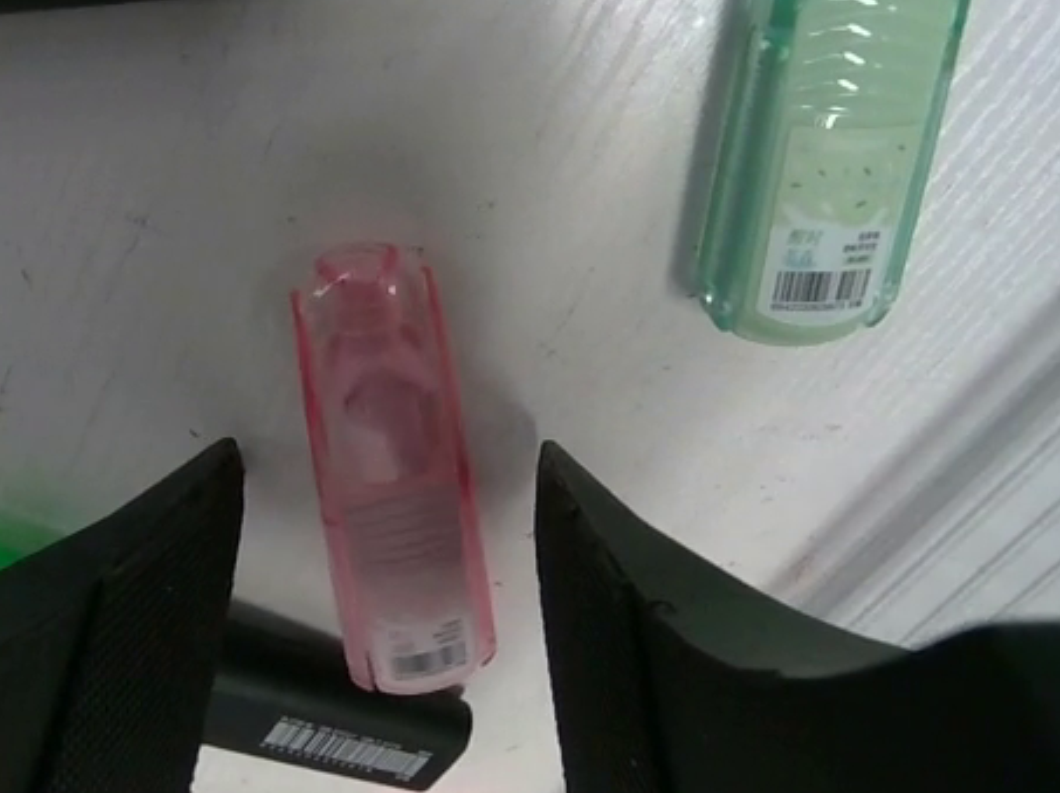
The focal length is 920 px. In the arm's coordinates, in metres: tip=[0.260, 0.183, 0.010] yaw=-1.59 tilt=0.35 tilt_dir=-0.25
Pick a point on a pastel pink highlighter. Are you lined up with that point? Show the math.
Pastel pink highlighter: pixel (391, 506)
Going straight down, the gripper lands at: (385, 457)
Error right in the picture ~ 0.001 m
Error up in the picture ~ 0.001 m
Picture right, in the arm's axes = (cos(yaw), sin(yaw)) = (cos(-1.59), sin(-1.59)) = (-0.019, -1.000)
Picture up, in the arm's axes = (-sin(yaw), cos(yaw)) = (1.000, -0.019)
Move = error right * picture right + error up * picture up = 0.001 * (-0.019, -1.000) + 0.001 * (1.000, -0.019) = (0.001, -0.001) m
Target = tip + move = (0.260, 0.183) + (0.001, -0.001) = (0.261, 0.182) m
Distance to move = sqrt(0.001**2 + (-0.001)**2) = 0.001 m
Lined up (within 0.02 m)? 0.001 < 0.02, so yes
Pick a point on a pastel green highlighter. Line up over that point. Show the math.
Pastel green highlighter: pixel (852, 38)
Going straight down, the gripper lands at: (385, 457)
Error right in the picture ~ 0.056 m
Error up in the picture ~ 0.068 m
Picture right, in the arm's axes = (cos(yaw), sin(yaw)) = (cos(-1.59), sin(-1.59)) = (-0.019, -1.000)
Picture up, in the arm's axes = (-sin(yaw), cos(yaw)) = (1.000, -0.019)
Move = error right * picture right + error up * picture up = 0.056 * (-0.019, -1.000) + 0.068 * (1.000, -0.019) = (0.067, -0.057) m
Target = tip + move = (0.260, 0.183) + (0.067, -0.057) = (0.327, 0.126) m
Distance to move = sqrt(0.067**2 + (-0.057)**2) = 0.088 m
Lined up before the move (within 0.02 m)? 0.088 >= 0.02, so no
